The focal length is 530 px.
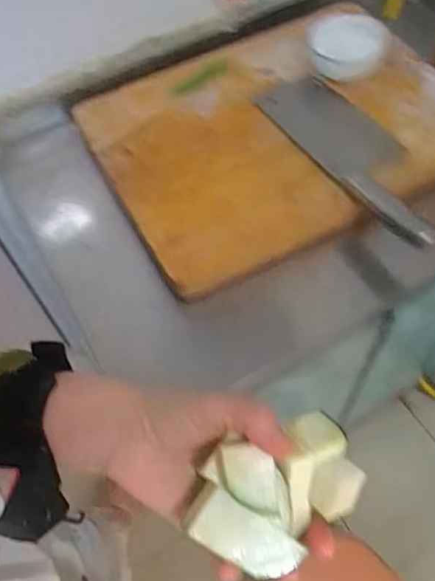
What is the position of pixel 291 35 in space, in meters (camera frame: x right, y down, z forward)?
(0.111, -0.382, 0.818)

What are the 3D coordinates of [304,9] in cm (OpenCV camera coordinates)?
(13.7, -44.4, 86.6)

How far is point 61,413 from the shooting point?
30.8 cm

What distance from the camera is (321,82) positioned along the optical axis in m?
0.69

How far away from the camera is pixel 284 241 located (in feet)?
1.97

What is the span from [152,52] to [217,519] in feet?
2.35

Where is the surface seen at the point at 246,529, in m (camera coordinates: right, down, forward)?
(0.014, 0.119, 0.260)

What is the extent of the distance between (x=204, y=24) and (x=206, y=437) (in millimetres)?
703

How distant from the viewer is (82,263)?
66.0 cm

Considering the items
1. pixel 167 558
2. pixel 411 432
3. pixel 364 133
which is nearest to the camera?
pixel 364 133

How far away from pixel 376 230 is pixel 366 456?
1013mm

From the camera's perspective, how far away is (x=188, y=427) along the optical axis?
27.3cm

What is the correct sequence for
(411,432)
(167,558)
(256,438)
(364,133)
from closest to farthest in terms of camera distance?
1. (256,438)
2. (364,133)
3. (167,558)
4. (411,432)

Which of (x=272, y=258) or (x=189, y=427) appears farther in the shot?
(x=272, y=258)

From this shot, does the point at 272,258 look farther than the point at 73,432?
Yes

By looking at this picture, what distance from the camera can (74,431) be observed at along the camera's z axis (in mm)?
304

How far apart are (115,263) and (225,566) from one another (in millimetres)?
438

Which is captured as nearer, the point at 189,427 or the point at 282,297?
the point at 189,427

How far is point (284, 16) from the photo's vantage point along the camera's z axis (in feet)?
2.85

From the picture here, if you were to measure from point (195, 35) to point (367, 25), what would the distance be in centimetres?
24.9

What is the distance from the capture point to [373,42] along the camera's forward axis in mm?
809

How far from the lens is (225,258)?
589mm

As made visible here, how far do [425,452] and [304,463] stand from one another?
4.050 feet
